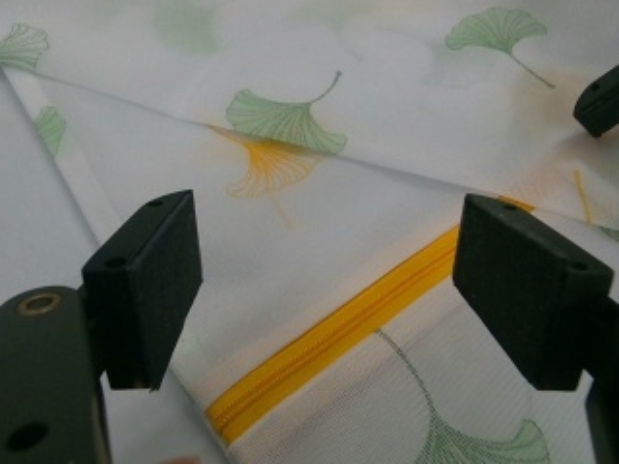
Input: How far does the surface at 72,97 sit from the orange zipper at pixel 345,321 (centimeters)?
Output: 15.8cm
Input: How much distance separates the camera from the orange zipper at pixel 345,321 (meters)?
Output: 0.133m
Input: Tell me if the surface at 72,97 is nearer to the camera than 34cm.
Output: Yes
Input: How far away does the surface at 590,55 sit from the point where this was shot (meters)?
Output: 0.208m
